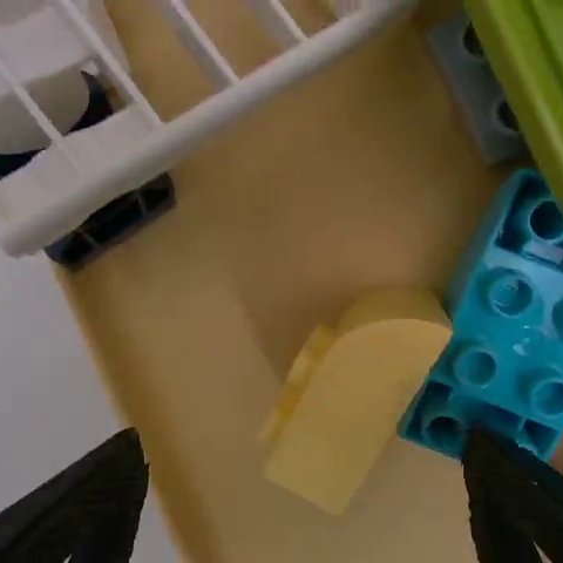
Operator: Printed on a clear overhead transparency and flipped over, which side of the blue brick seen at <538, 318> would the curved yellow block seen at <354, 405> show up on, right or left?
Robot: Right.
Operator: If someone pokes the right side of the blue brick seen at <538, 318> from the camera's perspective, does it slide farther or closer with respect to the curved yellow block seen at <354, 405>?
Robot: Closer.
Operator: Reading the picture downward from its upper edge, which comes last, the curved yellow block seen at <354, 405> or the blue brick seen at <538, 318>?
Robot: The curved yellow block.
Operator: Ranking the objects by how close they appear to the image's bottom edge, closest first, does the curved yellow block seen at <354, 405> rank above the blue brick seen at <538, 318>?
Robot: Yes.
